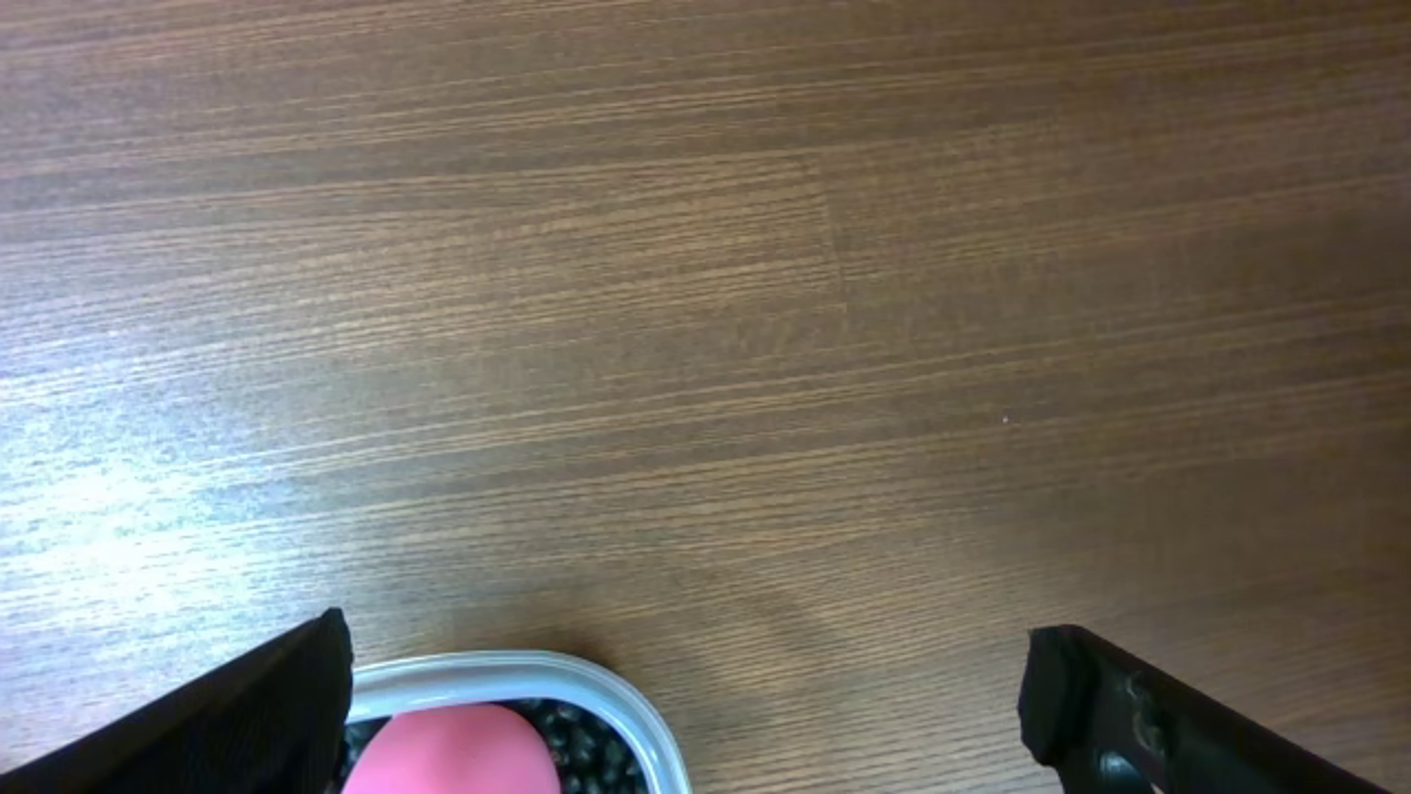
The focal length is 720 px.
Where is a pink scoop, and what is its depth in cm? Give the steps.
Position in the image: (457, 748)
Endpoints: (364, 749), (547, 749)
Apparent size = 547 − 364 = 183 px
Physical size ≈ 5.2 cm
Depth = focal length × physical size / apparent size = 720 × 5.2 / 183 = 20.5 cm
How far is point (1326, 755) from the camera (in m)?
0.271
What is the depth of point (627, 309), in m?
0.277
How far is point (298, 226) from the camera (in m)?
0.277
